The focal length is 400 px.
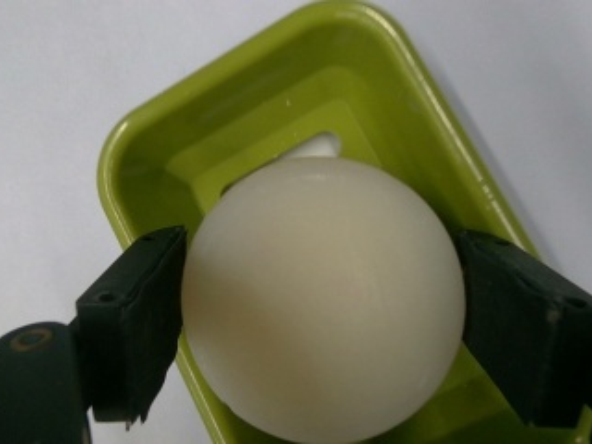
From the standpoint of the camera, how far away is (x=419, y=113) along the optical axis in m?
0.101

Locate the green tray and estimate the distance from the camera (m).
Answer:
[156,156], 0.119 m

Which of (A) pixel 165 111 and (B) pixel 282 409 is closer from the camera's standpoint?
(B) pixel 282 409

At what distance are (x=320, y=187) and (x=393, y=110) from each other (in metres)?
0.049

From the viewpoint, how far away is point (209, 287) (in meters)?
0.076

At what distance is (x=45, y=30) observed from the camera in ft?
0.503

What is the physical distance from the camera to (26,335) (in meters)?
0.063

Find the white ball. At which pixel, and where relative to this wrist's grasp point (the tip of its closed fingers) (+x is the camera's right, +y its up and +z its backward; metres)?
(326, 298), offset (0.001, -0.007, 0.040)

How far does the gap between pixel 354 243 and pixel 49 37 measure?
0.154m

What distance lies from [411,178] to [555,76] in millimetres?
56

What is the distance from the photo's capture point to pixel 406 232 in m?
0.075

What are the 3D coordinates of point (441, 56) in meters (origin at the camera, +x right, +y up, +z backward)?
(0.047, 0.054, -0.131)

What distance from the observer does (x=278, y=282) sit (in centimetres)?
7.3

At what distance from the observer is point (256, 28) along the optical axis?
14.1 centimetres

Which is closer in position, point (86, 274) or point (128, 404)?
point (128, 404)

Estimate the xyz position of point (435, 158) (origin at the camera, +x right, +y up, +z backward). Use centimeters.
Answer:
(3.5, 1.6, -10.3)

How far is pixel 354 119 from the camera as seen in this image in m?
0.127

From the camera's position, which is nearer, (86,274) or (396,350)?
(396,350)

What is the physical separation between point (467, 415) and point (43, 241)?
15.6 centimetres
